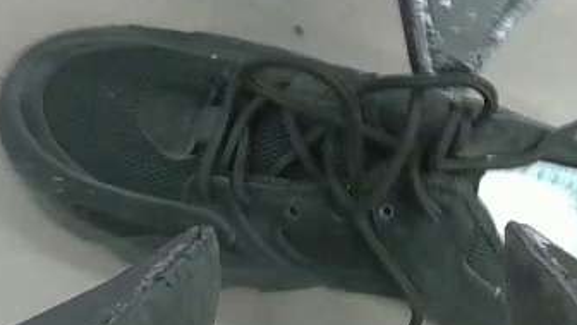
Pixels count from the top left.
(1) Determine whether the gripper is lined up with the shoe at (332, 176) to a tolerance of 2 inches.
Solution: yes
(2) From this vantage point, how far off is the shoe at (332, 176) (inches)?
Solution: about 8.2 inches
